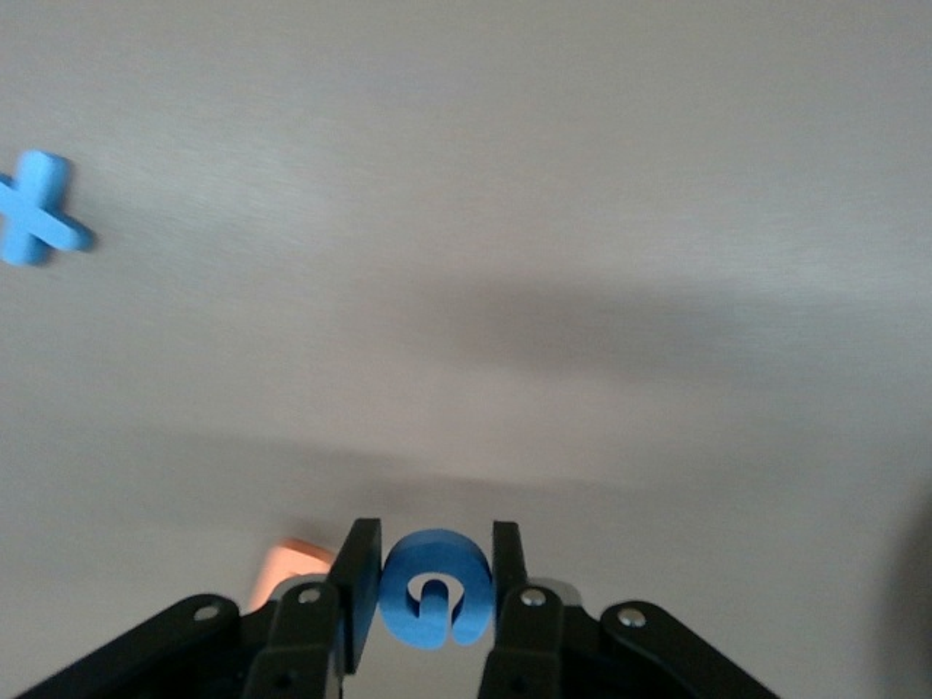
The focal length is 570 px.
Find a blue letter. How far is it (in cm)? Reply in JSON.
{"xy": [430, 590], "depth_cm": 14.6}
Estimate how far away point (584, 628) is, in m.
0.115
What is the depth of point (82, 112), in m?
0.182
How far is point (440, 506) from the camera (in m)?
0.208
